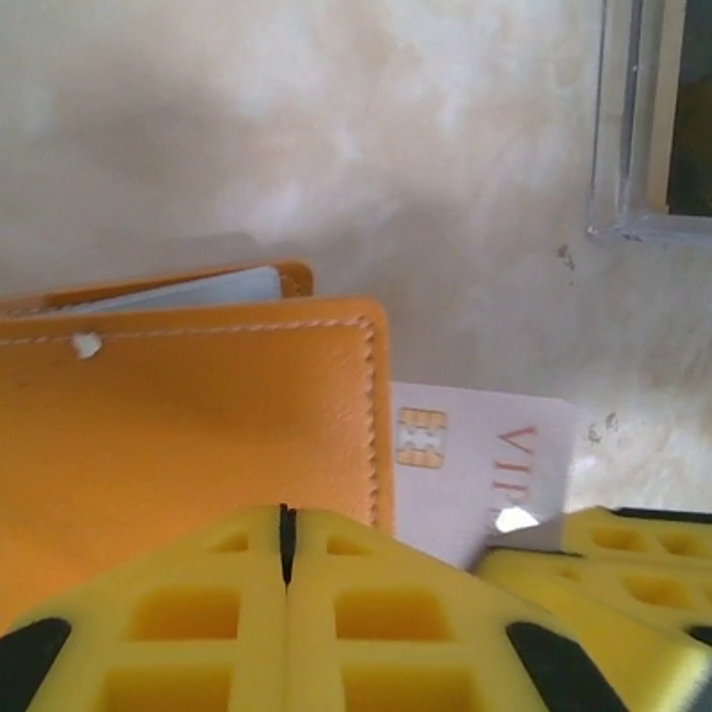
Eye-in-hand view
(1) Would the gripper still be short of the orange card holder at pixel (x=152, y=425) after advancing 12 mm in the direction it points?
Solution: yes
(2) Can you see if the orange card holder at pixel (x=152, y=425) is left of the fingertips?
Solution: yes
